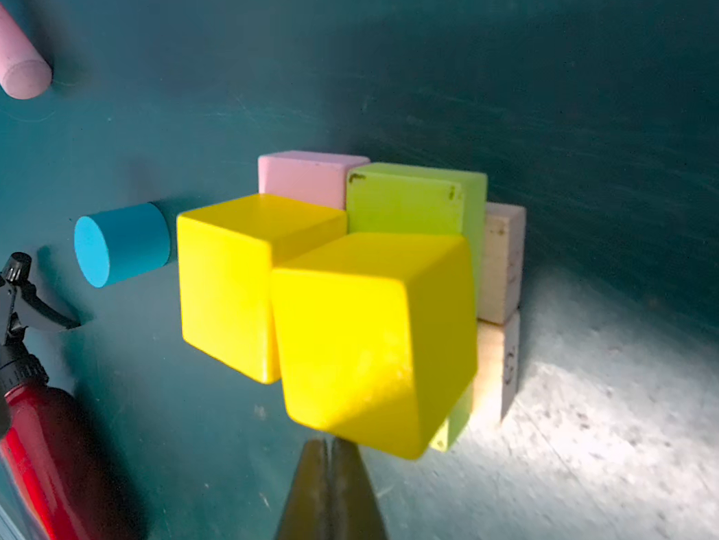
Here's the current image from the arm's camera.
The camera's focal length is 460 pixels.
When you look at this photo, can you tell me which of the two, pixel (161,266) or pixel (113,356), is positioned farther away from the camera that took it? pixel (113,356)
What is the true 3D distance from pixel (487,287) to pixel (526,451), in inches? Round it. roughly 2 inches
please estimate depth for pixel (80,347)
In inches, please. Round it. roughly 11 inches
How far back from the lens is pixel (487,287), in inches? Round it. roughly 5 inches
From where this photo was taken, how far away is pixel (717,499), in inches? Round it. roughly 5 inches
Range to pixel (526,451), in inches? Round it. roughly 5 inches
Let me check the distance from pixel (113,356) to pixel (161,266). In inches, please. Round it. roughly 3 inches
